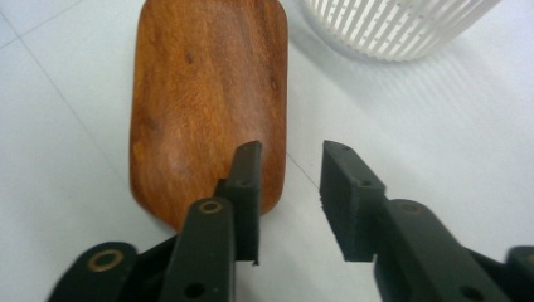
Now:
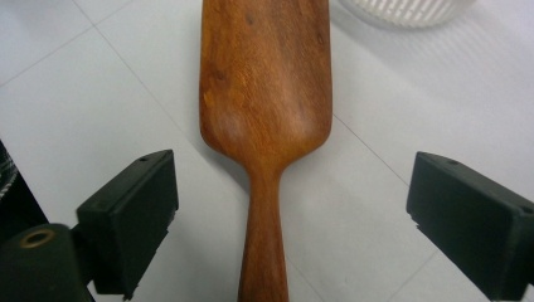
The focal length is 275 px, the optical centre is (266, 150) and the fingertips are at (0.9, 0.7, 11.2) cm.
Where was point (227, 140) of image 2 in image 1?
[158, 203]
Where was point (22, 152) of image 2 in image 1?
out of view
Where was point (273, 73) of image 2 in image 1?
[214, 126]
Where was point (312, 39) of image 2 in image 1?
[264, 84]
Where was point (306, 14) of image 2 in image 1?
[258, 53]
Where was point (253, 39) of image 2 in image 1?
[193, 82]
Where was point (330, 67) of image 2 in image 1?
[285, 115]
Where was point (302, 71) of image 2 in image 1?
[250, 123]
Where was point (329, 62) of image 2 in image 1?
[283, 110]
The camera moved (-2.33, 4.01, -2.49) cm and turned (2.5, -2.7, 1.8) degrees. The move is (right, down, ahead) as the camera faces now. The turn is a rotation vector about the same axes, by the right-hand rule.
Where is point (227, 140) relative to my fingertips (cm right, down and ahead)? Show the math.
Same point in image 1: (158, 203)
Lens distortion: small
Corrected for the turn = (158, 203) rotated by (-2.5, 2.7, -1.8) degrees = (174, 218)
Shift in y = 218 - 140 = 78 px
Pixels from centre = 218 - 150 = 68 px
Depth = (focal length * move down - pixels from centre * move ahead) / shift = (275 * 4.01 - 68 * (-2.49)) / 78 = (1102.75 - (-169.32)) / 78 = 1272.07 / 78 = 16.3 cm
Right of the camera = (x - centre x) * depth / focal length = (227 - 266) * 16.3 / 275 = -2.3 cm
Down from the camera = (y - centre y) * depth / focal length = (140 - 150) * 16.3 / 275 = -0.6 cm
Offset = (right, down, depth) - fingertips = (-2.3, -0.6, 16.3) - (0.9, 0.7, 11.2) = (-3.2, -1.3, 5.1) cm
Would the fingertips close on that exact spot? no
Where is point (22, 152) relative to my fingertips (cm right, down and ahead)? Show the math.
Same point in image 1: out of view, so can't triangulate
Estimated depth: about 20.3 cm
Right of the camera: about -18.3 cm
Down from the camera: about 0.2 cm
Offset = (right, down, depth) - fingertips = (-18.3, 0.2, 20.3) - (0.9, 0.7, 11.2) = (-19.2, -0.5, 9.1) cm
Would the fingertips close on that exact spot? no
